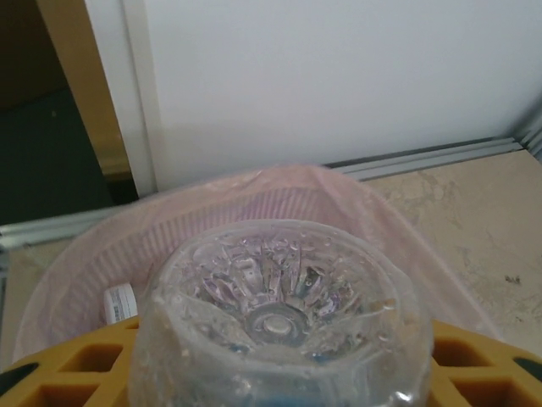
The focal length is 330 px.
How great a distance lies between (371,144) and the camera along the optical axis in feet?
2.426

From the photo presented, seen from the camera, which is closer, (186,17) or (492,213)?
(186,17)

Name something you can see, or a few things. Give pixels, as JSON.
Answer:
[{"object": "clear plastic bottle", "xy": [275, 318]}]

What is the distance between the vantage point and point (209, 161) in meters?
0.633

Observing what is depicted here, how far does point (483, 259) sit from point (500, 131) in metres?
0.473

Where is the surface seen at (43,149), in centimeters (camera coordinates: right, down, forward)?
(-101.5, -23.4, 148.1)

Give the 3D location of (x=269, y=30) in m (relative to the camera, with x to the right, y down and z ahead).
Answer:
(0.003, -0.238, 0.460)

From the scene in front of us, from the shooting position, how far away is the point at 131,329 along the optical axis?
78 mm

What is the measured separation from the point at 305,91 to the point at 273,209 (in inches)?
13.99

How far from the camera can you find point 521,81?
74.1 centimetres

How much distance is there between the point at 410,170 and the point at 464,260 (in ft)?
0.724

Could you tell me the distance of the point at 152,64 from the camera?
0.449m

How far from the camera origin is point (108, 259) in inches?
8.77

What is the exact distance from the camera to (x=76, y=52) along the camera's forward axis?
0.403m

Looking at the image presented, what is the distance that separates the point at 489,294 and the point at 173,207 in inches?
22.60

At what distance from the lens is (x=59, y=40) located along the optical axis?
387mm

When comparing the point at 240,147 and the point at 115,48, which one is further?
the point at 240,147

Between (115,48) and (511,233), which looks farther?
(511,233)
